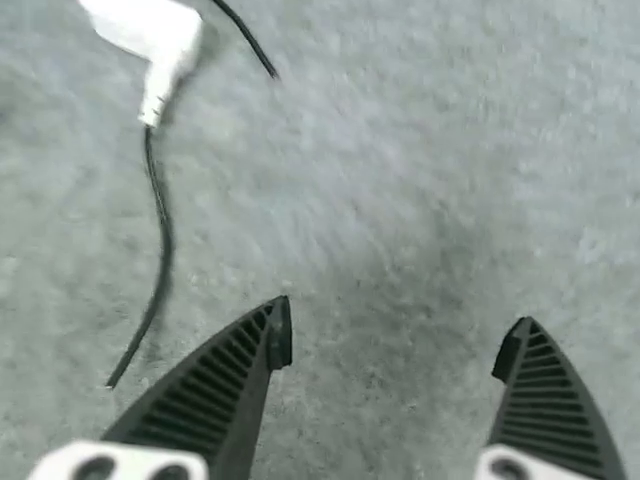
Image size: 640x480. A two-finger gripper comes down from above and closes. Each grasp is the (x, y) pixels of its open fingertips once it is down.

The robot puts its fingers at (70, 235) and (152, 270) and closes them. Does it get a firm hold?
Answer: No

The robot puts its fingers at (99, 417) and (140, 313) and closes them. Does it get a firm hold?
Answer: No

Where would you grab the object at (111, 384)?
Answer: [[103, 329], [171, 354]]

